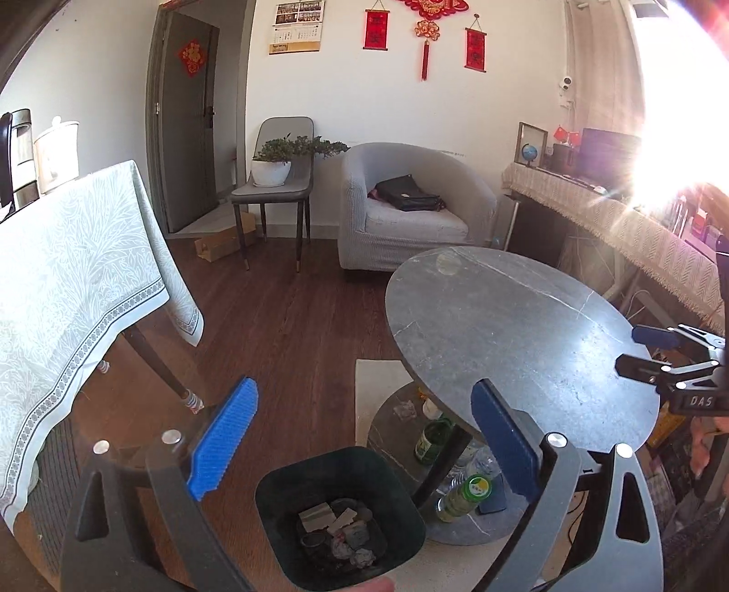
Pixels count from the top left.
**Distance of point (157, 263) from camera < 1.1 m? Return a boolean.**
True

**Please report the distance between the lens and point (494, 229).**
1.73 m.

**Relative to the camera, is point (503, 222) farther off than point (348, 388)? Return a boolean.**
True

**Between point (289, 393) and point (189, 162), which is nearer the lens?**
Point (289, 393).

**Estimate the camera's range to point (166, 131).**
1.49 m.

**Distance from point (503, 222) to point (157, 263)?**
1.81 m.

